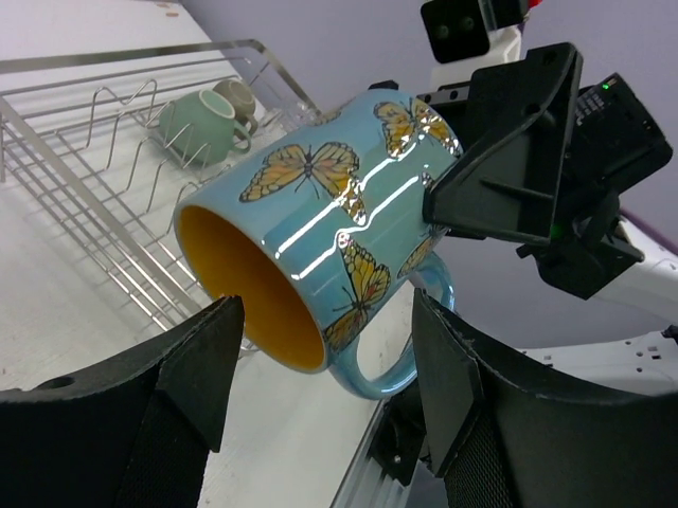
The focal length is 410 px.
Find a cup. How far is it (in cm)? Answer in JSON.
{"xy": [198, 124], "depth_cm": 49.5}
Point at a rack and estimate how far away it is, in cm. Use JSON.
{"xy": [88, 153], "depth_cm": 45.2}
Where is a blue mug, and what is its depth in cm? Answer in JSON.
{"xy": [311, 230], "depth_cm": 14.0}
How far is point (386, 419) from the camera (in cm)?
54.9
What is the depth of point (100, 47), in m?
0.547
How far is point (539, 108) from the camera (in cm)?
19.3
